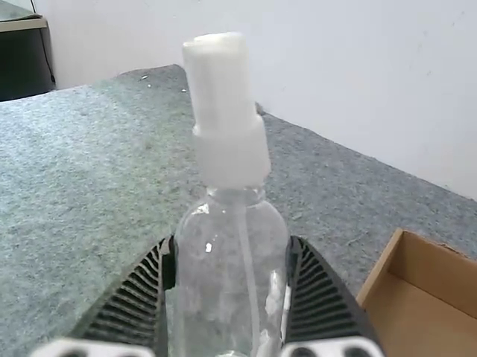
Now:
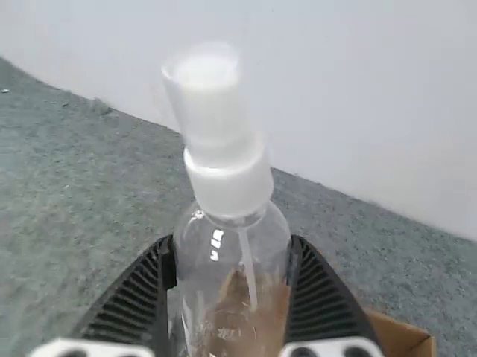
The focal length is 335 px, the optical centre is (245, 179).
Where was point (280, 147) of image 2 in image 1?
[424, 149]
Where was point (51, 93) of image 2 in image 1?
hidden
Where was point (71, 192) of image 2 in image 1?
hidden
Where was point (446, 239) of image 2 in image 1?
out of view
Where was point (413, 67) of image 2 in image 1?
out of view
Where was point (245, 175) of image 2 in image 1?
moved
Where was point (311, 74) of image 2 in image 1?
out of view
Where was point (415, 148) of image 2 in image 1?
out of view
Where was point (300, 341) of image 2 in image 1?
on the gripper
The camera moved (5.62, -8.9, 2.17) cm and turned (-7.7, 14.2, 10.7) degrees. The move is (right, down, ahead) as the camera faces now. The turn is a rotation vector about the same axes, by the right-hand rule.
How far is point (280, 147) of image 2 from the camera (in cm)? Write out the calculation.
Same point in image 1: (424, 149)
Lens distortion: small
Corrected for the turn = (424, 149) rotated by (7.7, -14.2, -10.7) degrees = (320, 84)
Disparity in y = 84 - 147 = -63 px
Pixels from centre = 84 - 179 = -95 px
Depth = (focal length * move down - pixels from centre * move ahead) / disparity = (335 * (-8.9) - (-95) * 2.17) / (-63) = (-2981.5 - (-206.15)) / (-63) = -2775.35 / (-63) = 44.1 cm
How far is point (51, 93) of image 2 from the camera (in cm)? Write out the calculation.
Same point in image 1: hidden, so can't triangulate
Depth ~ 57.2 cm
